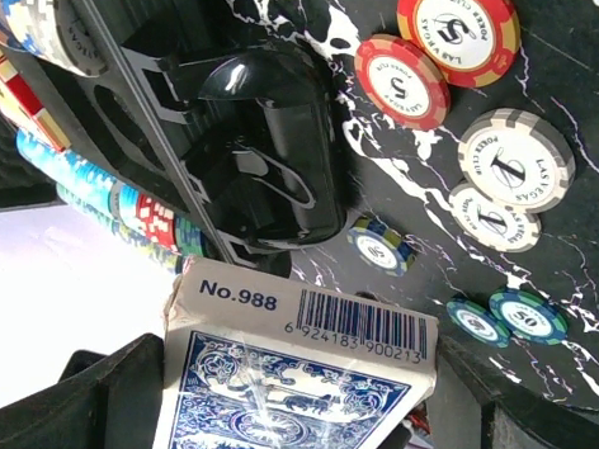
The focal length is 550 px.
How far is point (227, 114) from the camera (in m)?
0.264
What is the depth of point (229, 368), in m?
0.137
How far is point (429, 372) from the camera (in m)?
0.132
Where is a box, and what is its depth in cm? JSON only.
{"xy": [293, 409], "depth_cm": 14.7}
